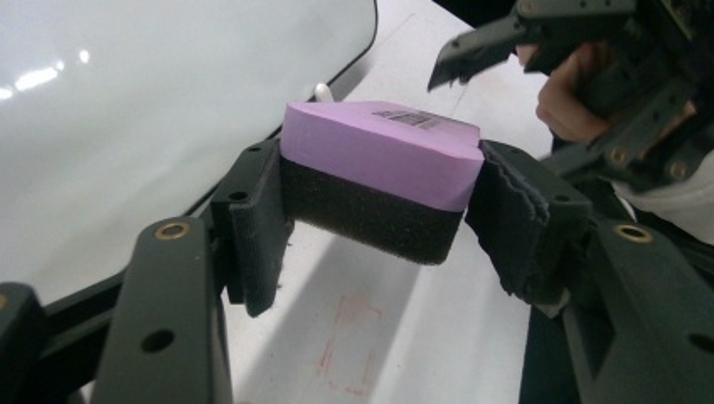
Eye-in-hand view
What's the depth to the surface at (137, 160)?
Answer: About 0.139 meters.
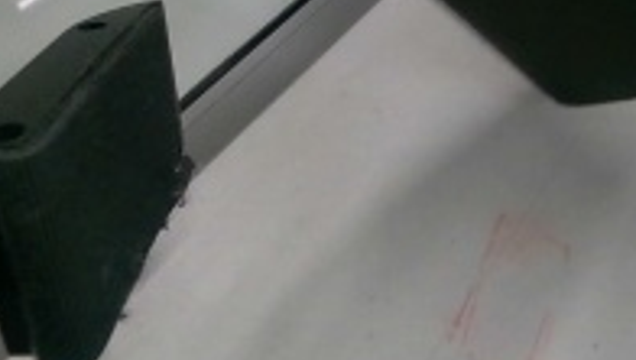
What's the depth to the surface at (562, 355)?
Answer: About 0.194 meters.
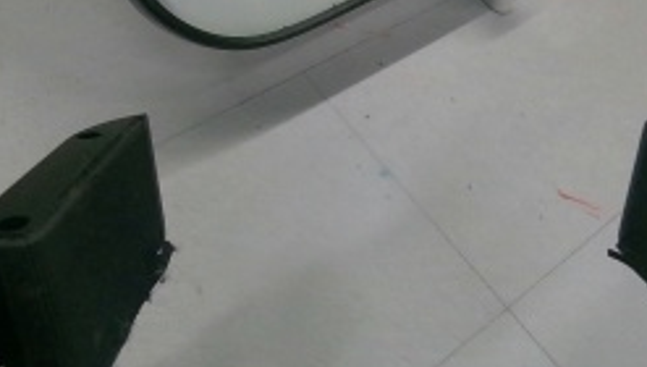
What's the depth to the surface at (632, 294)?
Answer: About 0.148 meters.
